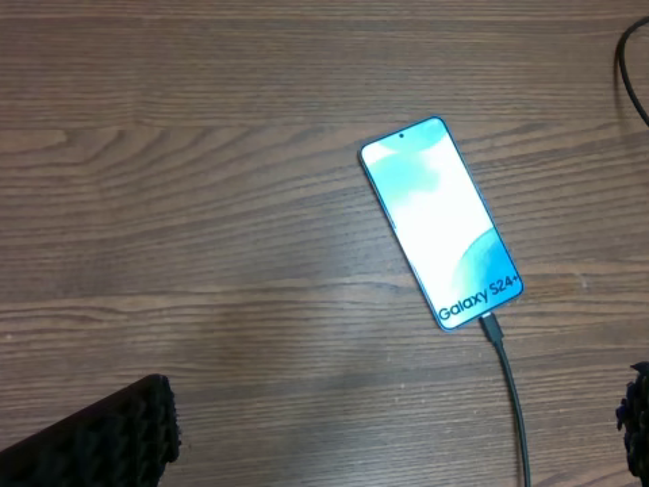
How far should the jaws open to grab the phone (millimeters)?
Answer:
75 mm.
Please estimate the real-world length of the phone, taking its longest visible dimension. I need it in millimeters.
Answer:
156 mm.
